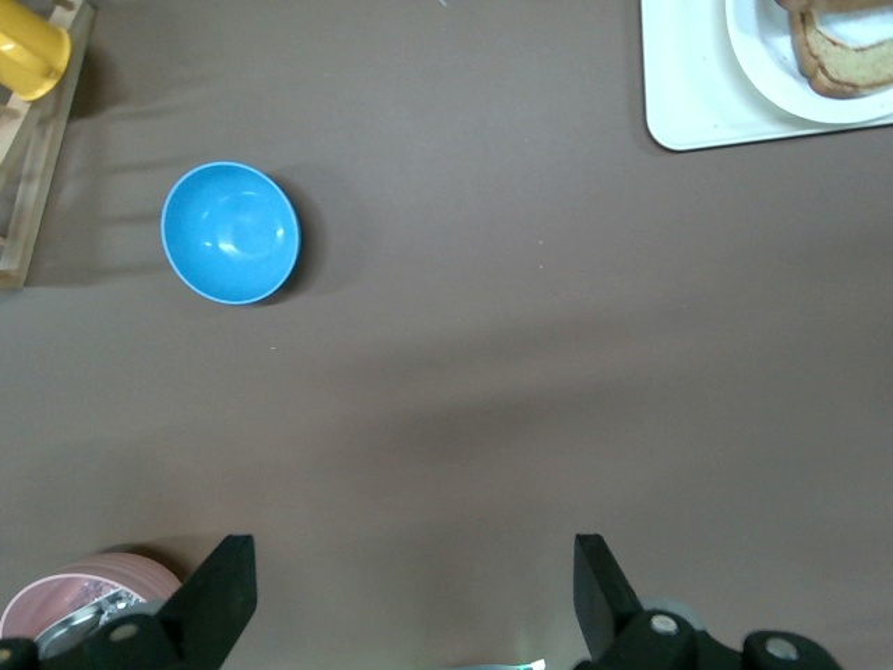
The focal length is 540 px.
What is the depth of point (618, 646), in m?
0.10
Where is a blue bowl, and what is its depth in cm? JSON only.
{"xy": [230, 233], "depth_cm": 55.5}
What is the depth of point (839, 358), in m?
0.56
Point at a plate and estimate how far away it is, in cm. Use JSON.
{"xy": [748, 34], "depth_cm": 50.0}
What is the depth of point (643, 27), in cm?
50.2
